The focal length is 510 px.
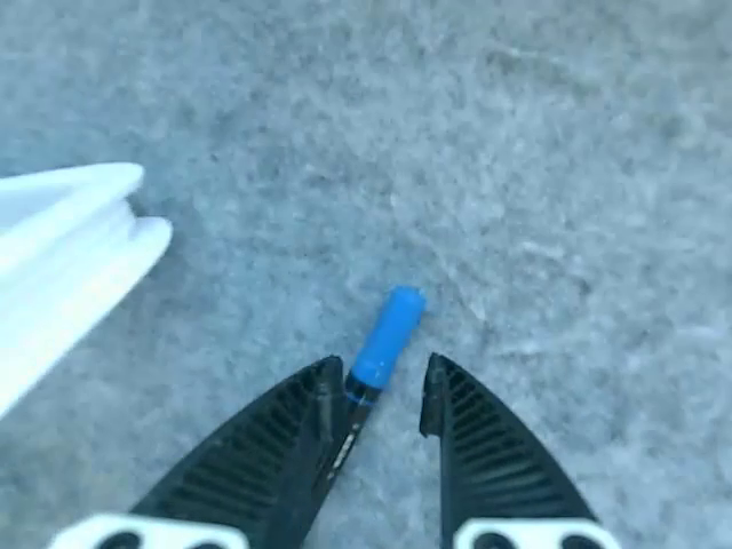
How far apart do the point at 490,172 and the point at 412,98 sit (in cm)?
2.7

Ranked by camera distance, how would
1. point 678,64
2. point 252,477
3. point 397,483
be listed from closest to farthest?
point 252,477 → point 678,64 → point 397,483

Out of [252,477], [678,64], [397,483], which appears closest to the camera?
[252,477]

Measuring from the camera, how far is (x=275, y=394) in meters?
0.112

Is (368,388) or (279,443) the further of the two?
(368,388)

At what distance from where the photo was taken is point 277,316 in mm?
141

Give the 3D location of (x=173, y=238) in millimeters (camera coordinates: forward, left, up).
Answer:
(144, 58, 10)

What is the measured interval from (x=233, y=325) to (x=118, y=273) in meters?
0.032

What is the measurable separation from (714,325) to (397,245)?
78 millimetres

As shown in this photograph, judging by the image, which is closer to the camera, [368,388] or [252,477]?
[252,477]

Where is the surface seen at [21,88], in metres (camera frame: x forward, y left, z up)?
(0.149, 0.104, 0.054)

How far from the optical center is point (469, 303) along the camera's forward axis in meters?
0.132

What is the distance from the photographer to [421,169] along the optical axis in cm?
13.1

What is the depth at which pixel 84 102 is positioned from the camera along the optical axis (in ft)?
0.478

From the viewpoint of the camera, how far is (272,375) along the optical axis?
14.3 centimetres

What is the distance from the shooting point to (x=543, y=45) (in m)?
0.123

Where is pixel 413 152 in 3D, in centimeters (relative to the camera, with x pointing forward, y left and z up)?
(13.1, -0.8, 3.1)

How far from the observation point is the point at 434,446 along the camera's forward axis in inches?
5.36

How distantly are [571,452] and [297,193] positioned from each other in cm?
9.7

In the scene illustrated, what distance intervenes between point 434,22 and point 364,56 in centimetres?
1.9

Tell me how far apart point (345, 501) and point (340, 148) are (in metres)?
0.096

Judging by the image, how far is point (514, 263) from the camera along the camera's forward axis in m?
0.129

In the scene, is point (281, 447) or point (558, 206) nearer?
point (281, 447)
